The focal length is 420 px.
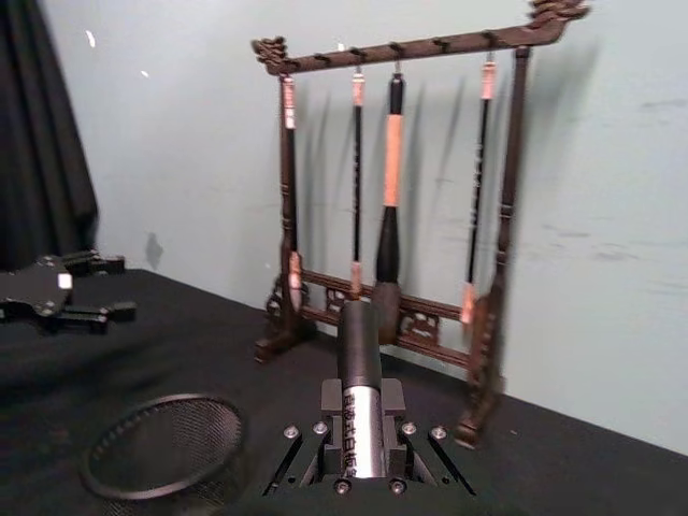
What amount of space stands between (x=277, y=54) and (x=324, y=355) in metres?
0.350

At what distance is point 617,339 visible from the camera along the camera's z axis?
367mm

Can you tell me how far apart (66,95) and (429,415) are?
38.58 inches

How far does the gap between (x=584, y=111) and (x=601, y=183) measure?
2.40 inches

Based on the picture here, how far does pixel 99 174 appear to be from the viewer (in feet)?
3.003

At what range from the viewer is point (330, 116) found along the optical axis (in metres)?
0.505

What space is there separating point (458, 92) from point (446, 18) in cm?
6.9

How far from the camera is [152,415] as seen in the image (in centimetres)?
27.2

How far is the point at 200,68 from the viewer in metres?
0.633

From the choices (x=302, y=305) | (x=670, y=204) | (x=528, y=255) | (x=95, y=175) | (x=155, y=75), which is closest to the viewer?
(x=670, y=204)

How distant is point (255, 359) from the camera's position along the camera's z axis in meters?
0.514

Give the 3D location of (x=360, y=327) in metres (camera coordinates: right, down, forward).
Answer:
(0.008, 0.028, 0.169)

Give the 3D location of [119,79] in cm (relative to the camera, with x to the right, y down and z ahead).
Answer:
(-41.1, -33.3, 77.8)

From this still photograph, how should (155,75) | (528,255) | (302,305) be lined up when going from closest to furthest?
(528,255), (302,305), (155,75)

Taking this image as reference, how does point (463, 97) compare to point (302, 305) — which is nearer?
point (463, 97)

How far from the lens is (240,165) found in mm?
626

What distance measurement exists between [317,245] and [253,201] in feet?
0.442

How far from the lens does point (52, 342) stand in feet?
1.831

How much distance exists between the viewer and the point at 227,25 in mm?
580

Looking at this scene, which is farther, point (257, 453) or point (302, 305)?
point (302, 305)

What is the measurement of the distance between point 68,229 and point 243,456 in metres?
0.905

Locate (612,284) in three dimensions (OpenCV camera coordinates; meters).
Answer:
(0.233, 0.022, 0.361)
